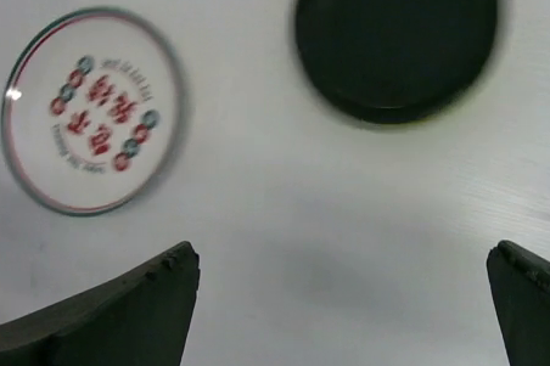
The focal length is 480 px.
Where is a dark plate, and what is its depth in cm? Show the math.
Location: (397, 4)
Edges: (295, 20), (497, 20)
Size in the image = 497 - 295 = 202 px
Actual size ~ 14.3 cm
Distance = focal length * actual size / size in the image = 480 * 14.3 / 202 = 34.0 cm
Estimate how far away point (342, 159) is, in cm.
36.8
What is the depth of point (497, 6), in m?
0.323
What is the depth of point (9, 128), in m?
0.439
